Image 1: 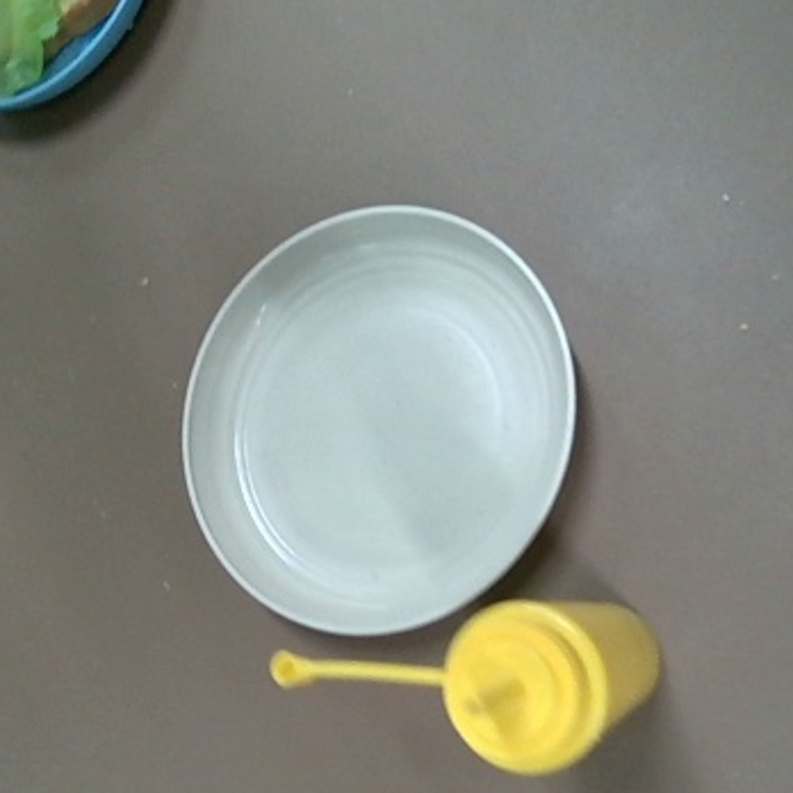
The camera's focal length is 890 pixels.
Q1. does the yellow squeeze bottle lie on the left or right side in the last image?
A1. right

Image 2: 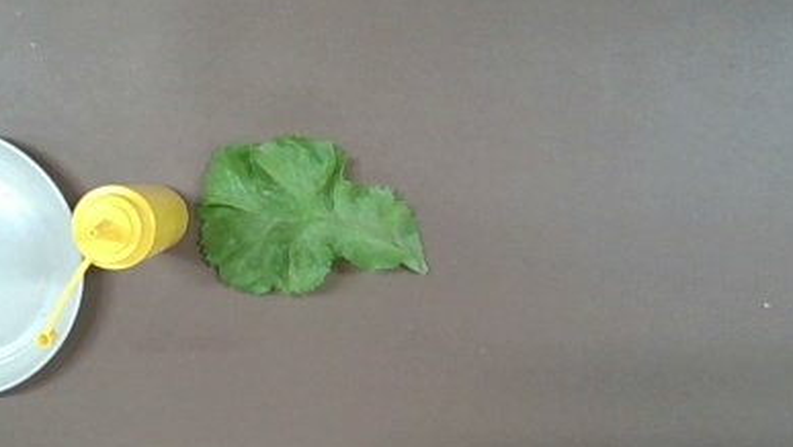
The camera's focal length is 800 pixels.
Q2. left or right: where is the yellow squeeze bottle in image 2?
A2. left

